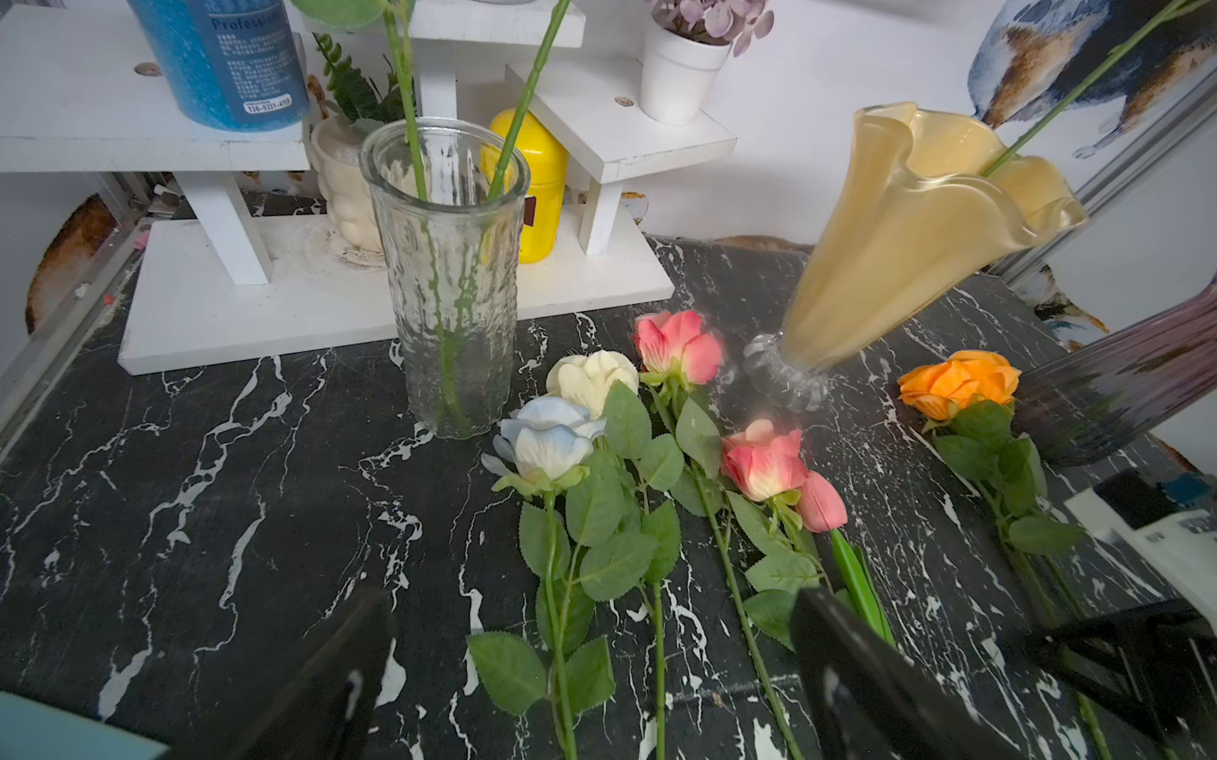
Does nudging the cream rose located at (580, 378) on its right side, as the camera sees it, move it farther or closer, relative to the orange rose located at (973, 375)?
Farther.

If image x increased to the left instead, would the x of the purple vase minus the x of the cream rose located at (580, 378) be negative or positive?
Negative.

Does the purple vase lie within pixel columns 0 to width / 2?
No.

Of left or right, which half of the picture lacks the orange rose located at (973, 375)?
Left.

